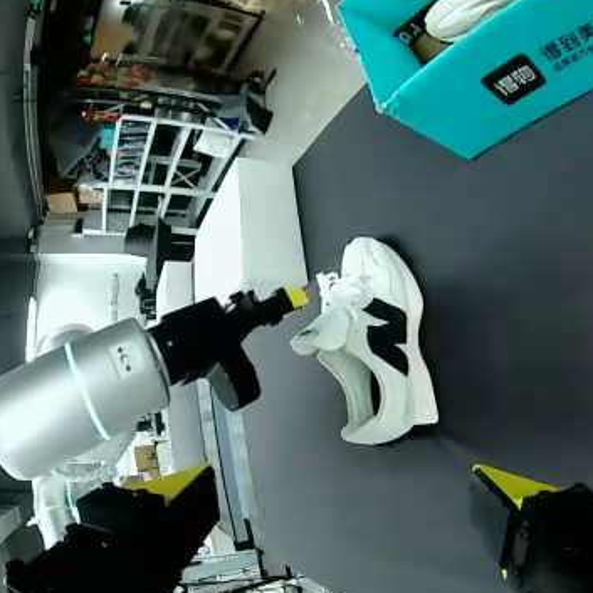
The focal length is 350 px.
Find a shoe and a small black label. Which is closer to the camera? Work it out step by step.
Shoe: at (365, 331), depth ≈ 43.3 cm
Small black label: at (518, 76), depth ≈ 24.0 cm
Compare the depths: 24.0 < 43.3
Answer: small black label
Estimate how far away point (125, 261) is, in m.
4.194
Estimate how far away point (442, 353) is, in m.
0.438
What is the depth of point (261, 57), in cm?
314.3
